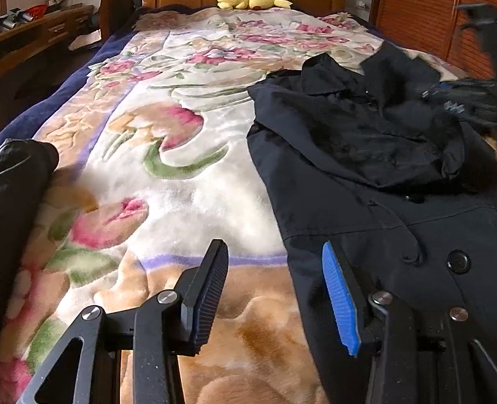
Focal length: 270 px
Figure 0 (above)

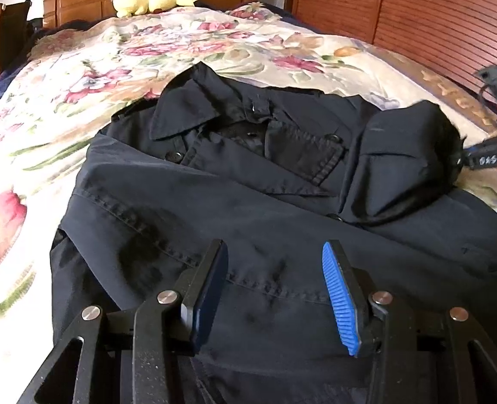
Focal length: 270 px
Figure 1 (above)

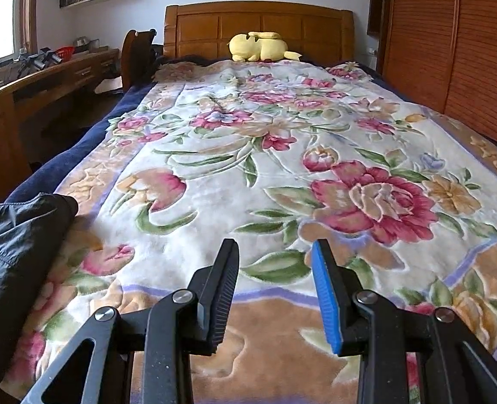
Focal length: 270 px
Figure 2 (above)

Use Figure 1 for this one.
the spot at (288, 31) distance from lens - 0.807 meters
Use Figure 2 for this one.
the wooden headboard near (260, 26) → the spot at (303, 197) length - 1.557 meters
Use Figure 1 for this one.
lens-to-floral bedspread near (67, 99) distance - 0.428 meters
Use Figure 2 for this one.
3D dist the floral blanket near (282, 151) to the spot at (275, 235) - 0.289 meters
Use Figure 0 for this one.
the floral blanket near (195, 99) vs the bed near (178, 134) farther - the floral blanket
